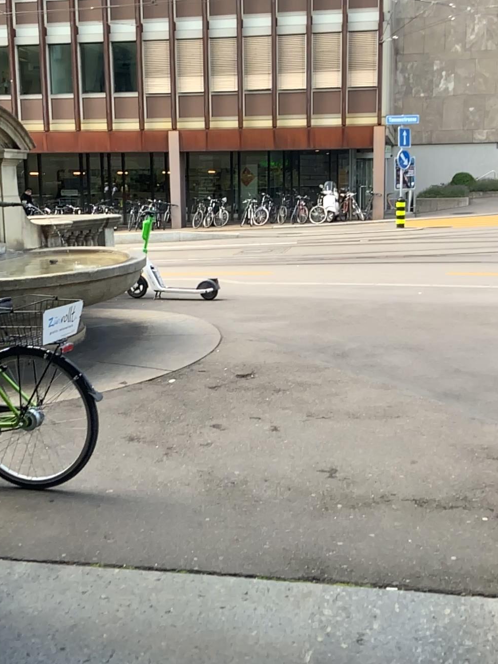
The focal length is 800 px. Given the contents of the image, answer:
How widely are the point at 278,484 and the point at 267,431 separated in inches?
31.7

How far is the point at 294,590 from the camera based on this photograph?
2.93 m

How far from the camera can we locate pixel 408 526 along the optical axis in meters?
3.42

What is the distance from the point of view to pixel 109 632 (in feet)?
8.79

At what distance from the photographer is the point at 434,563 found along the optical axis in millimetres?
3091

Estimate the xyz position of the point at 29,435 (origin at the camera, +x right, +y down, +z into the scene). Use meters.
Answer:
(-1.24, 0.58, 4.61)

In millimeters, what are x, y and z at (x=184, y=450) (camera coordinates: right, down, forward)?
(-348, 643, 4413)

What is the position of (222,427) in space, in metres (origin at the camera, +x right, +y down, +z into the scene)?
(-0.16, 0.57, 4.78)

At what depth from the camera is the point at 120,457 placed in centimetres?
431

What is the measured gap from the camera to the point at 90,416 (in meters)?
3.98

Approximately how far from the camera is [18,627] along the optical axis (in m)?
2.72

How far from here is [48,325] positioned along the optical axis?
12.3ft

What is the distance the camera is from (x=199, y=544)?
3299 millimetres
